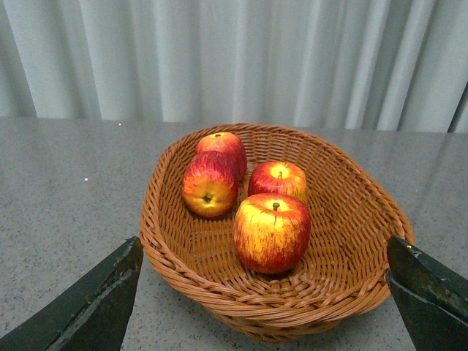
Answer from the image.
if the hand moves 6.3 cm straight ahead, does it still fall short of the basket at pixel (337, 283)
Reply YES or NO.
YES

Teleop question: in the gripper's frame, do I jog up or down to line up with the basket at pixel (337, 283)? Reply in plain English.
In gripper coordinates, the vertical direction toward the basket at pixel (337, 283) is down.

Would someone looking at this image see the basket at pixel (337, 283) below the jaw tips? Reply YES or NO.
YES.

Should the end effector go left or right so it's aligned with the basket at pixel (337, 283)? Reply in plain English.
Relative to the end effector, the basket at pixel (337, 283) falls on the right.

